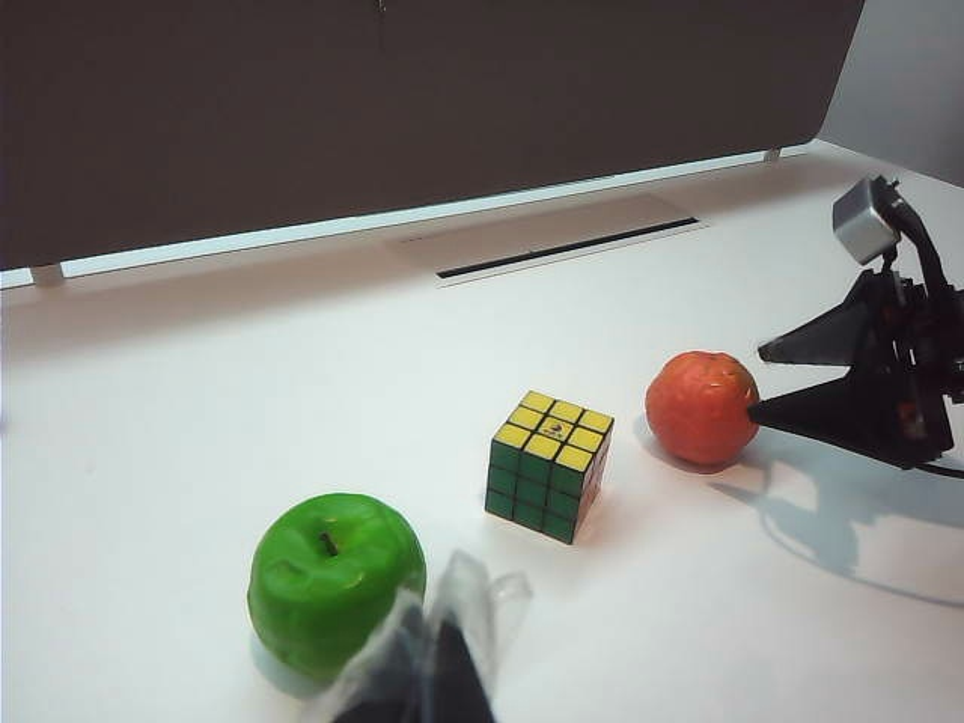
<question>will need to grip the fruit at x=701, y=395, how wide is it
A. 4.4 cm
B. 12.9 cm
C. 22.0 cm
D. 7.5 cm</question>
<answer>D.</answer>
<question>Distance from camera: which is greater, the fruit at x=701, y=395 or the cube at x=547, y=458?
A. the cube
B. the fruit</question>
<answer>B.</answer>
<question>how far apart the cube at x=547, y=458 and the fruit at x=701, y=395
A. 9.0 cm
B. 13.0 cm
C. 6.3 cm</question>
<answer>B.</answer>
